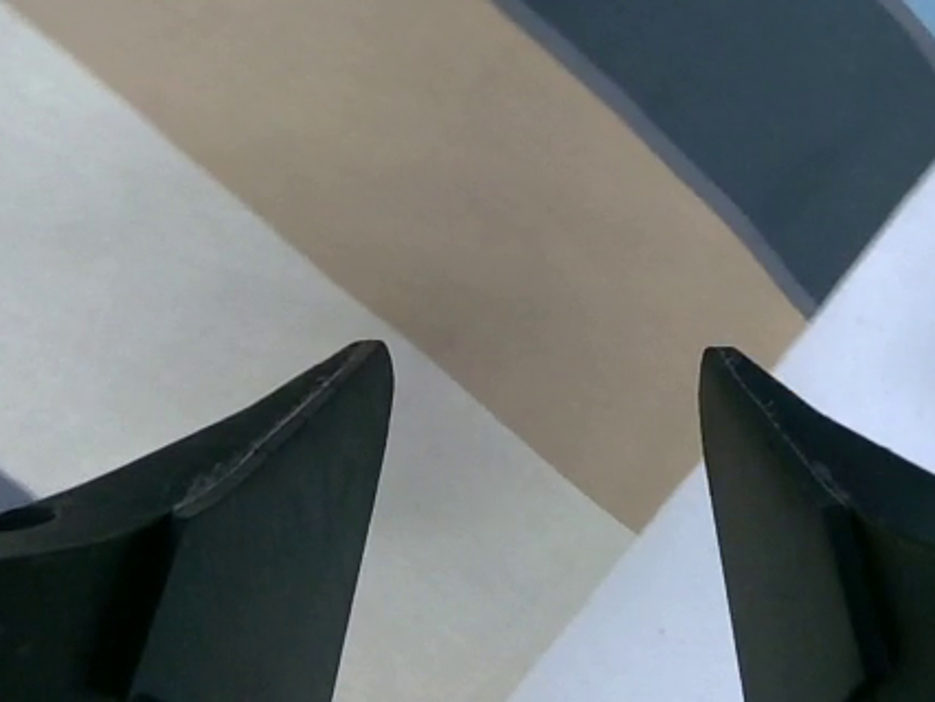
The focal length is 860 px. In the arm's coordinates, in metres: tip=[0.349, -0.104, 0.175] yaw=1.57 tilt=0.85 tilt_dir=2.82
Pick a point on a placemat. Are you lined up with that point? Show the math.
Placemat: pixel (433, 99)
Going straight down, the gripper lands at: (414, 279)
Gap right in the picture ≈ 0.006 m
Gap up in the picture ≈ 0.059 m
Picture right, in the arm's axes = (cos(yaw), sin(yaw)) = (cos(1.57), sin(1.57)) = (0.001, 1.000)
Picture up, in the arm's axes = (-sin(yaw), cos(yaw)) = (-1.000, 0.001)
Move = gap right × picture right + gap up × picture up = 0.006 × (0.001, 1.000) + 0.059 × (-1.000, 0.001) = (-0.059, 0.006) m
New position = tip + move = (0.349, -0.104) + (-0.059, 0.006) = (0.290, -0.098) m
Length of the move = √((-0.059)² + 0.006²) = 0.059 m
Lined up (within 0.02 m)? 0.059 ≥ 0.02, so no
